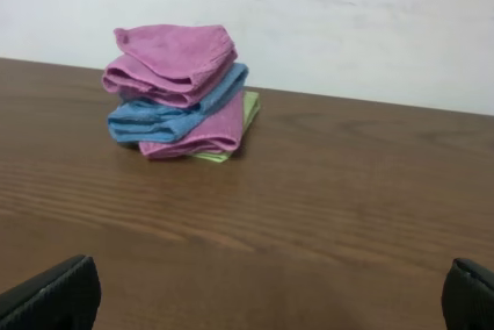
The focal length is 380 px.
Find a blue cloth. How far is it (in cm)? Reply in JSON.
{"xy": [167, 117], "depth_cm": 39.6}
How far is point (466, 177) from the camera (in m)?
0.443
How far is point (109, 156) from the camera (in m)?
0.429
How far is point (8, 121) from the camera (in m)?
0.479
